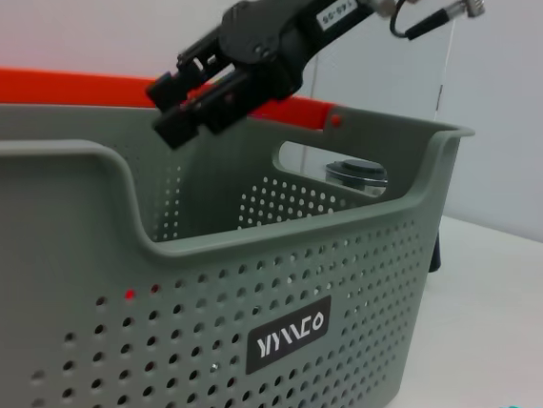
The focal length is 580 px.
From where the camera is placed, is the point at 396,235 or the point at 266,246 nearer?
the point at 266,246

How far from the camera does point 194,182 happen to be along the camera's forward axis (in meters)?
0.519

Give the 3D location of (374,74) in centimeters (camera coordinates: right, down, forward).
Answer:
(13.4, -16.7, 75.4)

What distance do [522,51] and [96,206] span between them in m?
0.833

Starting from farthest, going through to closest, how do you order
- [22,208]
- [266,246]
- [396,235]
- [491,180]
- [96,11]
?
[491,180] > [96,11] > [396,235] > [266,246] > [22,208]

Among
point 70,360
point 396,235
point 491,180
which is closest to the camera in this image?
point 70,360

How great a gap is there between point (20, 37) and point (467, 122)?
711 millimetres

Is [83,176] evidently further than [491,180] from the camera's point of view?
No

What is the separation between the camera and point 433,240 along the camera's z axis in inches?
14.64

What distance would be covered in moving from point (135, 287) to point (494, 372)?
37.1 cm

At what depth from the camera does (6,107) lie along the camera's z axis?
0.391 meters

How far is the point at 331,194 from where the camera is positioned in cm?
46.6

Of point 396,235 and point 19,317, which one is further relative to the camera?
point 396,235

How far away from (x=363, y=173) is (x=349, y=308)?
0.317m

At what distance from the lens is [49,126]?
1.367 ft

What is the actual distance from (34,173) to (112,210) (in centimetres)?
2.7

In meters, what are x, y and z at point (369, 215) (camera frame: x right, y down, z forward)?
(0.047, 0.006, 0.277)

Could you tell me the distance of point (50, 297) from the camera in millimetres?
175

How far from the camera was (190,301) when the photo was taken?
21.5 centimetres

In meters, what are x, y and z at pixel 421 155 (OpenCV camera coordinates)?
(0.103, -0.033, 0.399)

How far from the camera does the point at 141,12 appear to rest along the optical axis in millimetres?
466

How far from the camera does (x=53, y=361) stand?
18.2 centimetres

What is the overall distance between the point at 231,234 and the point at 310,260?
2.23 inches
